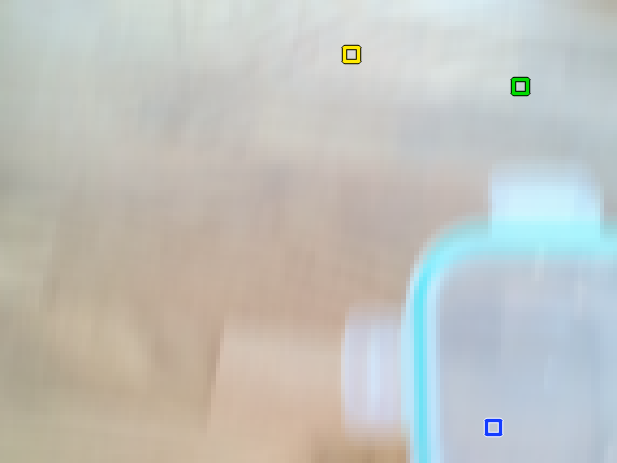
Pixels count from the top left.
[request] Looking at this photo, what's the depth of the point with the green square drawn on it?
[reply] 347 millimetres
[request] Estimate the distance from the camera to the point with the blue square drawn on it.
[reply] 309 millimetres
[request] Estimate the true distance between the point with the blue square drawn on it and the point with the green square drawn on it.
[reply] 197 millimetres
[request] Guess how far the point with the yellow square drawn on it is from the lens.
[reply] 349 millimetres
